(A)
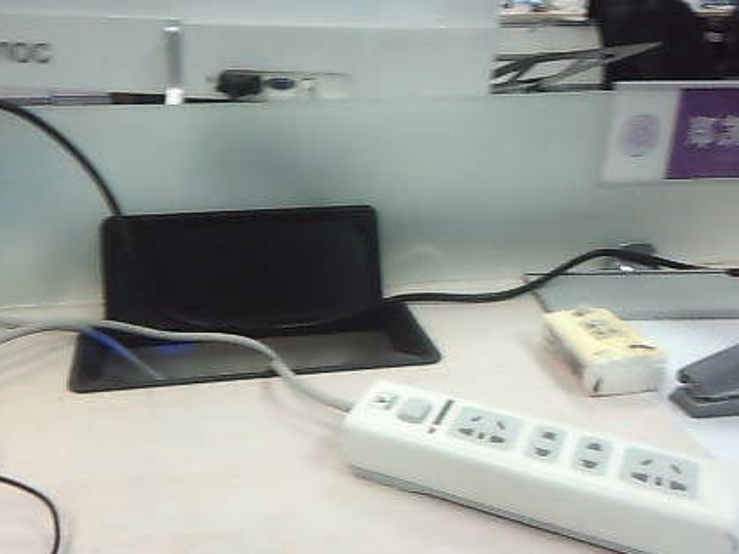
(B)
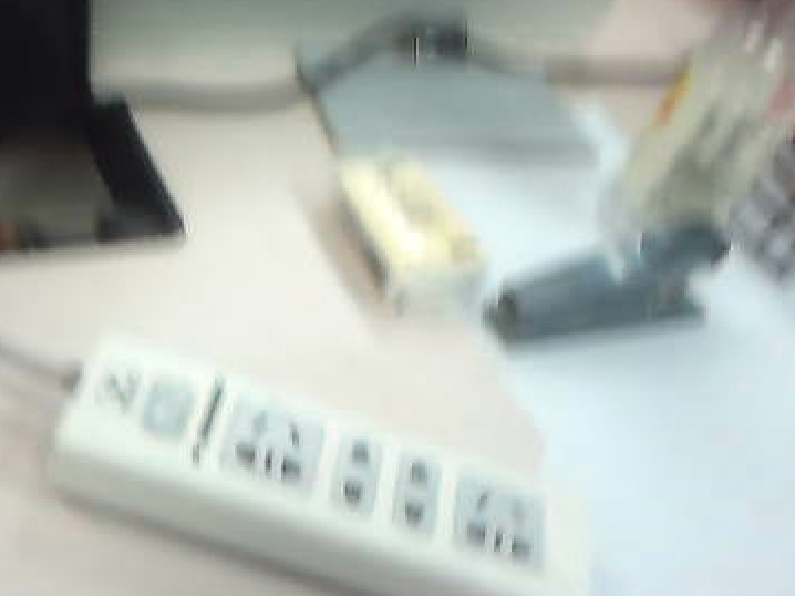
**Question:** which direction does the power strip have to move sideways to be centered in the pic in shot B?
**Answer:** Right.

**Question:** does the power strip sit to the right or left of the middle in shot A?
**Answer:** Right.

